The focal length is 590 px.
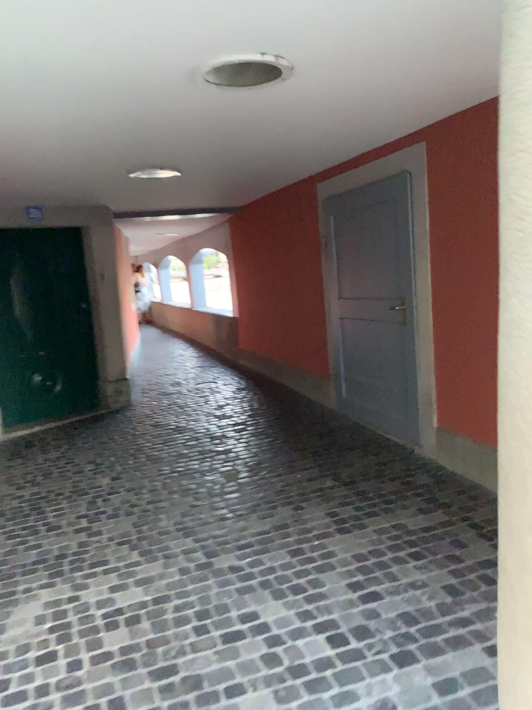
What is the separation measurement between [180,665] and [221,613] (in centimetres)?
33

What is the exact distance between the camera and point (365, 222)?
14.6ft

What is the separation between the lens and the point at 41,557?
3.02 m

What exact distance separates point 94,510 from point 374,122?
2.80 metres

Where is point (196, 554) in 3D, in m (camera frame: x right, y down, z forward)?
(-0.34, 1.03, 2.93)

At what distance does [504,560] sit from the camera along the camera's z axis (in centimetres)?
90

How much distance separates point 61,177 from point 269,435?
244 cm

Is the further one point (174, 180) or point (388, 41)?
point (174, 180)

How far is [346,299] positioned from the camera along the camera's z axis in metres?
4.93

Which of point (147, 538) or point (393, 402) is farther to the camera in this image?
point (393, 402)

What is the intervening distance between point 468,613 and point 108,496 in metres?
2.31

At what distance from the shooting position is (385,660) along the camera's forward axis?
2.08m

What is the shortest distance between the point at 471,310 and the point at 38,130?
2499mm

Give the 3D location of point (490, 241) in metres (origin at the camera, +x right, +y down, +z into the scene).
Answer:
(1.21, -0.57, 3.16)

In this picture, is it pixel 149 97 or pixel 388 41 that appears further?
pixel 149 97

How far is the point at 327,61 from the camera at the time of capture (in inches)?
89.4

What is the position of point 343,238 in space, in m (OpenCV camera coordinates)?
(0.65, -0.89, 4.84)

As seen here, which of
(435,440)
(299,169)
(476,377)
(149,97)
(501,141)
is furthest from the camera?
(299,169)

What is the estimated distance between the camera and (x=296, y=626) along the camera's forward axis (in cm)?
230

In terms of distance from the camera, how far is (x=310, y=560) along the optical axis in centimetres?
280

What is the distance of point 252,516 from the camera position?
331 centimetres

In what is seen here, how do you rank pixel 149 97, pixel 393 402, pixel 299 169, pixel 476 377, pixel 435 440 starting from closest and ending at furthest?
pixel 149 97
pixel 476 377
pixel 435 440
pixel 393 402
pixel 299 169

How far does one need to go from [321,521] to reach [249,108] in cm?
215
